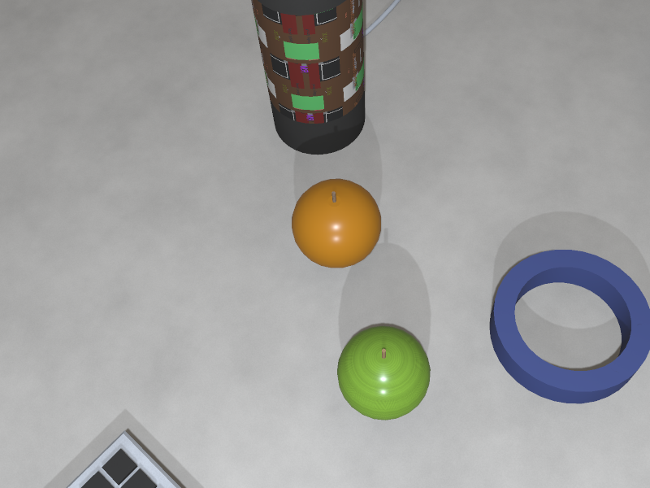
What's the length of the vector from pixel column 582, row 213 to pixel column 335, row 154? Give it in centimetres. 19.6 cm
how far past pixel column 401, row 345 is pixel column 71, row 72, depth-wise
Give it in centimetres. 20.3 cm
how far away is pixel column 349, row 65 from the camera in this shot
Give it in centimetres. 55.1 cm
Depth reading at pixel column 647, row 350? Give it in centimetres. 50.1 cm
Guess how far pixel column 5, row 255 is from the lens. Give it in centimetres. 59.5 cm
